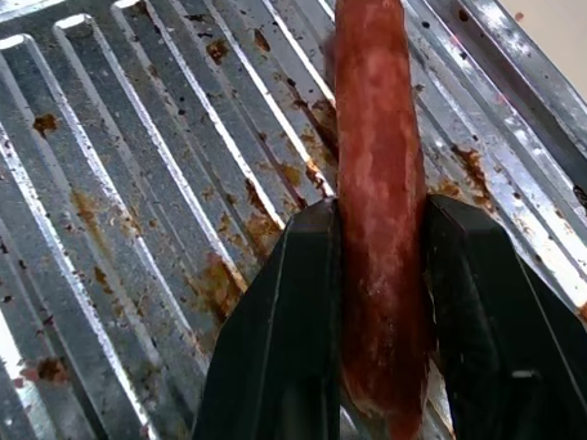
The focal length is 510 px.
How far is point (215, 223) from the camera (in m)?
0.111
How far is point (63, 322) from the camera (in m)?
0.096
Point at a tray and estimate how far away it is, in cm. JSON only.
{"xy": [111, 187], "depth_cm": 10.9}
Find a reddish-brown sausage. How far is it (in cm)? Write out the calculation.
Position in the image: (376, 160)
Edge pixels: (338, 212), (423, 210)
Apparent span = sqrt((423 - 338)**2 + (212 - 210)**2) = 85 px
True span ~ 1.6 cm
Depth = focal length * true span / apparent span = 510 * 1.6 / 85 = 9.6 cm
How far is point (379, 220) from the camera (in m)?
0.090
